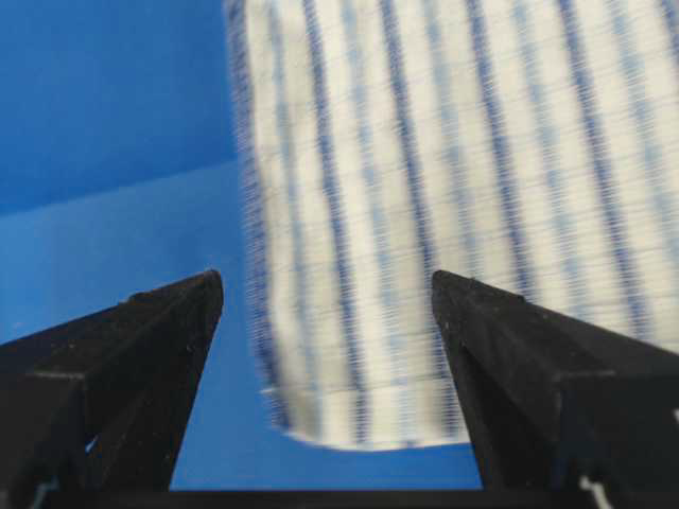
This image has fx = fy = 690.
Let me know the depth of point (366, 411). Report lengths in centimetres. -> 19.7 cm.
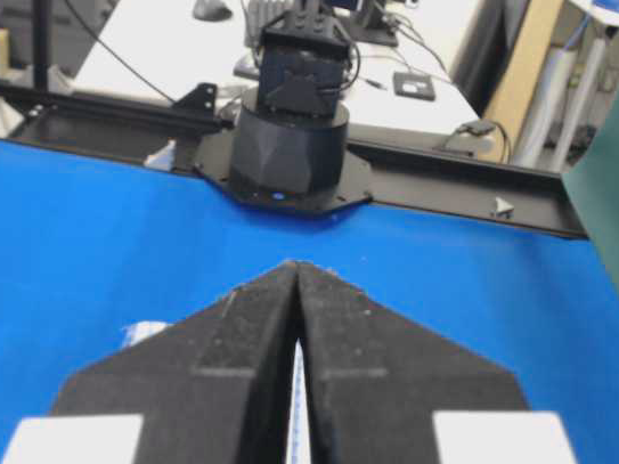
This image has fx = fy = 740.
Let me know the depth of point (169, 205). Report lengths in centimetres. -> 73.2 cm.
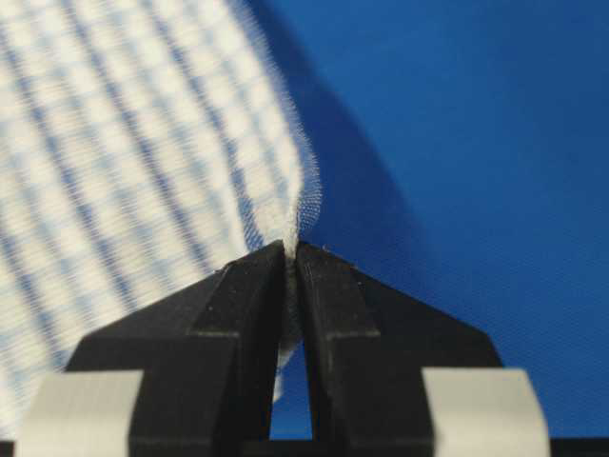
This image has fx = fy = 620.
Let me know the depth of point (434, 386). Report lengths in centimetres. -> 7.8 cm.
